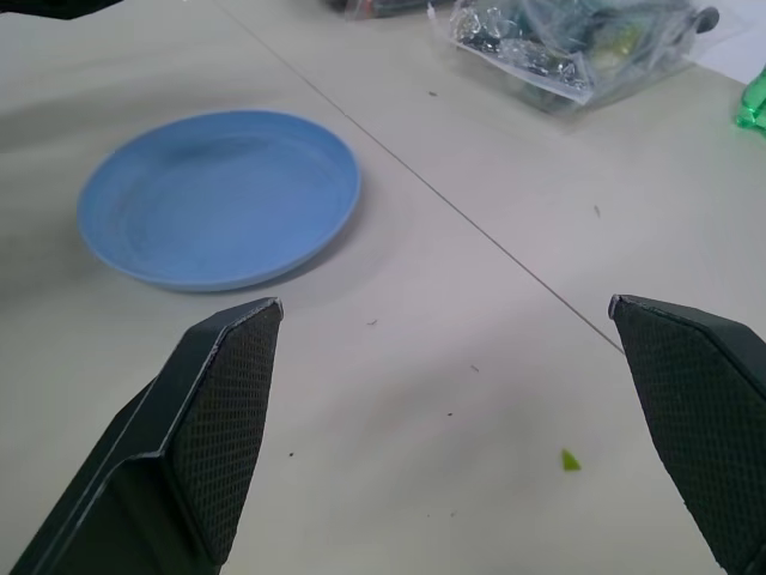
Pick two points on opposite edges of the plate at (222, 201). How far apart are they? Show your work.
Physical span ≈ 19.6 cm
Opposite edges: (79, 201), (356, 201)
Span in the image = 356 - 79 = 277 px
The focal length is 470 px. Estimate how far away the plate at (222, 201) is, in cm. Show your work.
Distance = focal length × physical span / span in the image = 470 × 19.6 / 277 = 33.3 cm
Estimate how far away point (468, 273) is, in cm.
32.1
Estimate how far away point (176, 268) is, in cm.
30.3
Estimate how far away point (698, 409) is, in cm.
7.4
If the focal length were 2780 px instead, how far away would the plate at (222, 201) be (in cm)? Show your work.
Distance = focal length × physical span / span in the image = 2780 × 19.6 / 277 = 196.7 cm
